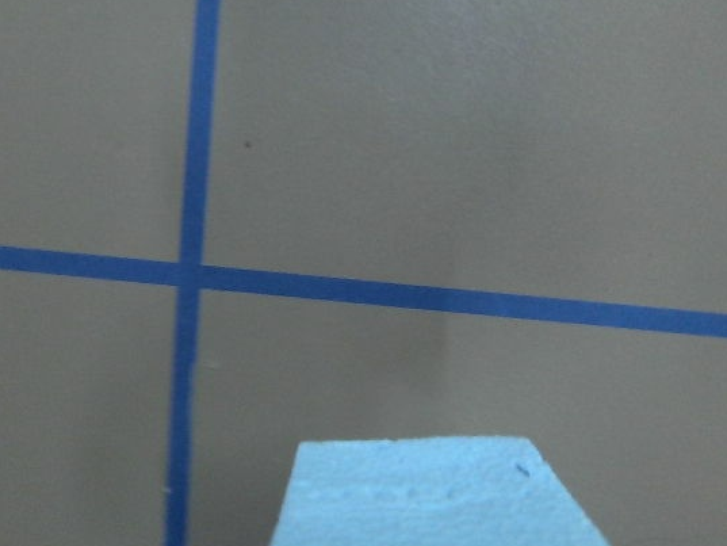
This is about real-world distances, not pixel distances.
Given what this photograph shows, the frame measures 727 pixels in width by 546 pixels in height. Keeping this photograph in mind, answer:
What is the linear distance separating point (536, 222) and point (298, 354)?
114mm

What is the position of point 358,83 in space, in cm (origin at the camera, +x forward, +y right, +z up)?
(25.8, -0.2, 7.9)

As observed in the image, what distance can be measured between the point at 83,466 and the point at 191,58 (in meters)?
0.181

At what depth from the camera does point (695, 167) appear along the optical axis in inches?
10.10

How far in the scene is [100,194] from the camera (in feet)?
0.867

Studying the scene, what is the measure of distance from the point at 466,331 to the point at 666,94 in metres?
0.128

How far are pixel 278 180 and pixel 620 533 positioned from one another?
0.684 feet

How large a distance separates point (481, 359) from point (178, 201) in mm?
144

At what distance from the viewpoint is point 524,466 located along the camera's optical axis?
0.130 m

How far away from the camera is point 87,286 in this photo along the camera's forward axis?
0.267 m

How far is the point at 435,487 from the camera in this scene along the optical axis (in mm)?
124

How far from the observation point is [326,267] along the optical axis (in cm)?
26.4

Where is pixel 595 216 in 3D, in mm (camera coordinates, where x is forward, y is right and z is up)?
(259, 96, 24)

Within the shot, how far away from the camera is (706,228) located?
0.258 metres

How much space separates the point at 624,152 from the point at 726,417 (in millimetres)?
120

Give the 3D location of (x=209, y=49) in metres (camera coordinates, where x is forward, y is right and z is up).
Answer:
(0.259, -0.064, 0.093)

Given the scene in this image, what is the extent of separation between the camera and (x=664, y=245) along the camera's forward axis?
0.259 m

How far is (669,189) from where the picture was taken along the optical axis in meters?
0.258
